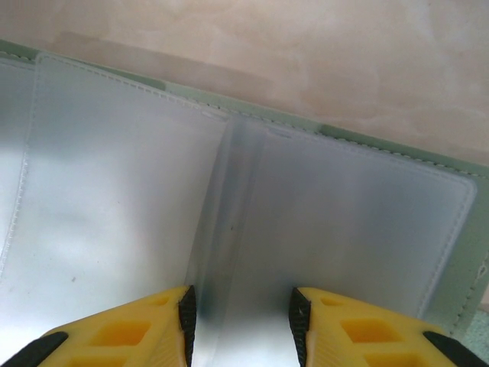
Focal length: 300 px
Determine how far the end effector tips are from the card holder located at (367, 229).
[A] 2.0cm
[B] 1.0cm
[C] 8.7cm
[D] 4.2cm
Answer:
[D] 4.2cm
